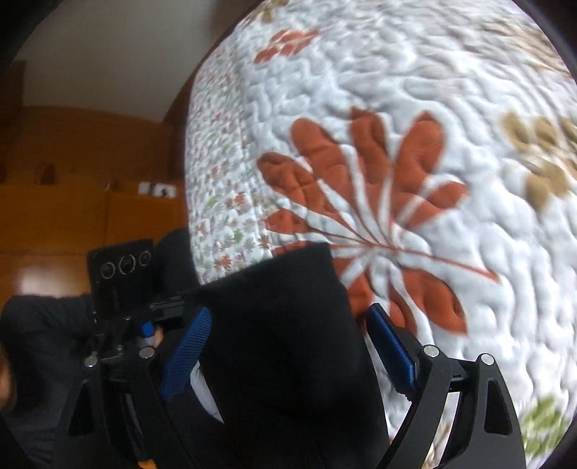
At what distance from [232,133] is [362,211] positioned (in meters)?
0.19

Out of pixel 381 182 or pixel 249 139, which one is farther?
pixel 249 139

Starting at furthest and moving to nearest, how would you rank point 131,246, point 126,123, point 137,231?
point 126,123 > point 137,231 > point 131,246

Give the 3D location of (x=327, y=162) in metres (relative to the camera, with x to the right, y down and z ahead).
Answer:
(0.027, -0.058, 0.146)

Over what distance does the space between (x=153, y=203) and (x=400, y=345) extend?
1327 millimetres

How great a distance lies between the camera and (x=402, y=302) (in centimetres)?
10.8

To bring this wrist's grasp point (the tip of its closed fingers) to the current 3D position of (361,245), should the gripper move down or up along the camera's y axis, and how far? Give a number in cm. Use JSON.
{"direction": "up", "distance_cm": 3.7}

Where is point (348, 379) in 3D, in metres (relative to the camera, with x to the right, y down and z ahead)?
(0.034, 0.078, 0.109)

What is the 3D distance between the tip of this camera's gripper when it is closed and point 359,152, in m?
0.11

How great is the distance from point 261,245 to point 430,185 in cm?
13.6

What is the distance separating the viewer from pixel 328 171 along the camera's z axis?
0.476 feet

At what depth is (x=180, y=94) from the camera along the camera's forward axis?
1.52 metres

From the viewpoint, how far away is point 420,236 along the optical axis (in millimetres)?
105

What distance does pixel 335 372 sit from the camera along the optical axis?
112 millimetres

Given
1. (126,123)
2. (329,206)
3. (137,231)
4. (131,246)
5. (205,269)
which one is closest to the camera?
(329,206)

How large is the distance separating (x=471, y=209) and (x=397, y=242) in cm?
4.9

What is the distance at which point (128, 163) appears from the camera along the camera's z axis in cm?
145.8

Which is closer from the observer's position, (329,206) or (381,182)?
(381,182)

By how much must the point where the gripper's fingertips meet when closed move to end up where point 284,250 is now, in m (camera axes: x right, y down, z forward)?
(-0.005, -0.033, 0.038)

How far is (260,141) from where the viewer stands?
19.7 centimetres

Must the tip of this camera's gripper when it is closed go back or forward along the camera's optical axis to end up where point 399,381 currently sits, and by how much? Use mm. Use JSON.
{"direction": "back", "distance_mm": 57}

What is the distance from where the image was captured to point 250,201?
0.20 metres

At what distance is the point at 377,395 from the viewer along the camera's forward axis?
0.339 ft

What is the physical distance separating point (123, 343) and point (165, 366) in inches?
4.33

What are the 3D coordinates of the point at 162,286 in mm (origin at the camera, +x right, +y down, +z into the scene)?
(-165, 53, 251)
